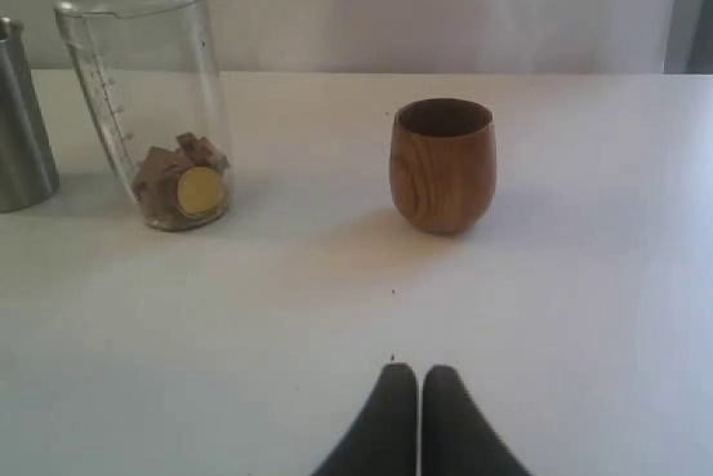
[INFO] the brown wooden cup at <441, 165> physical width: 7.3 centimeters
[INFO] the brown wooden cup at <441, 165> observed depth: 40.8 centimeters
